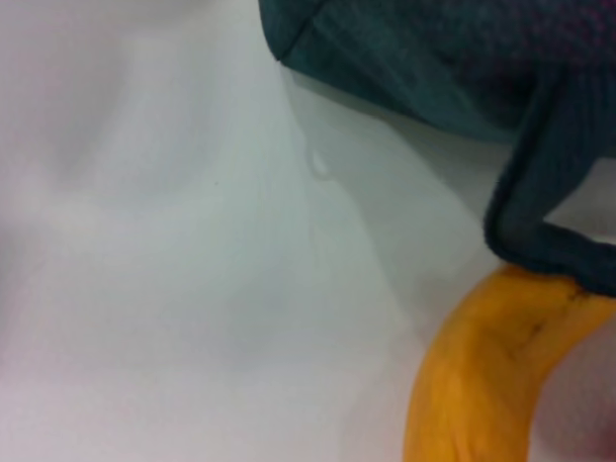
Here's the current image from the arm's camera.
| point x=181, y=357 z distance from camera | 23.7 centimetres |
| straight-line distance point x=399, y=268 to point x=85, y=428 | 13.3 centimetres |
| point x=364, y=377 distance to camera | 23.6 centimetres |
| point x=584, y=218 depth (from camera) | 25.3 centimetres |
